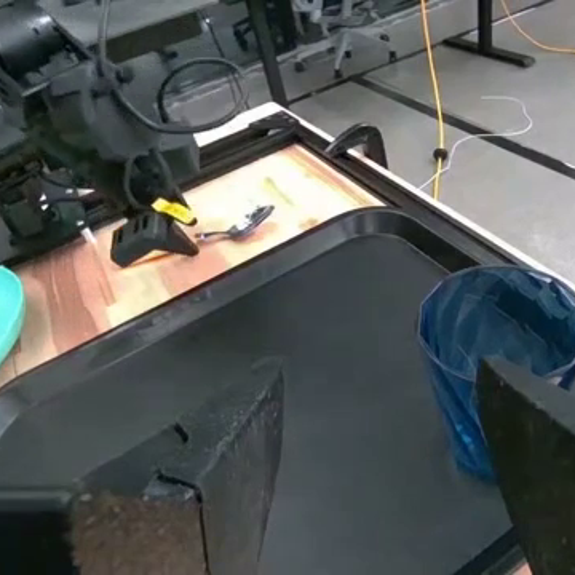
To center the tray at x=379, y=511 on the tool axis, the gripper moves 17 millimeters right and 190 millimeters down.
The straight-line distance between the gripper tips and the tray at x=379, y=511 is 248 millimeters.
